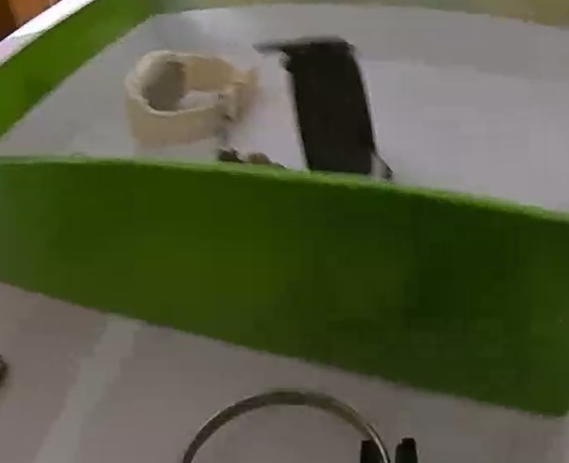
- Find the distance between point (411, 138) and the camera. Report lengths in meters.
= 0.225
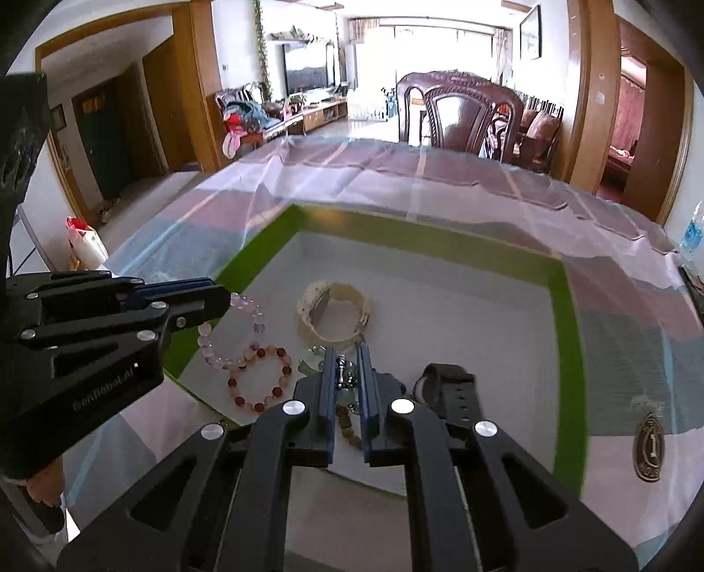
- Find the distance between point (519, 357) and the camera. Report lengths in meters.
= 0.203
